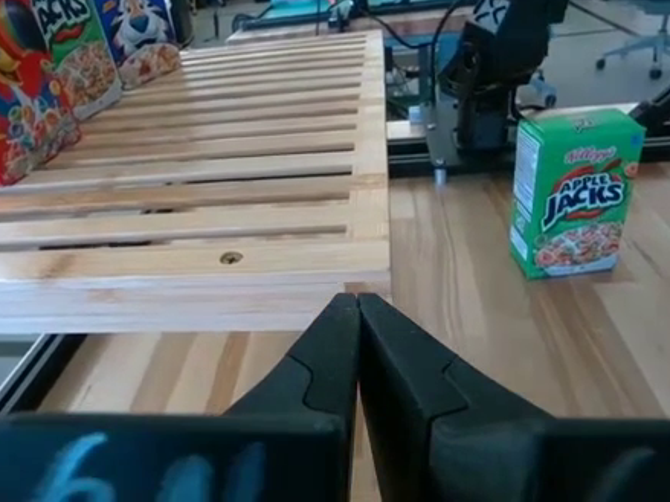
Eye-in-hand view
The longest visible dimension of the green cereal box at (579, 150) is 0.126 m.
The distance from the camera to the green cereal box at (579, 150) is 0.345 m.
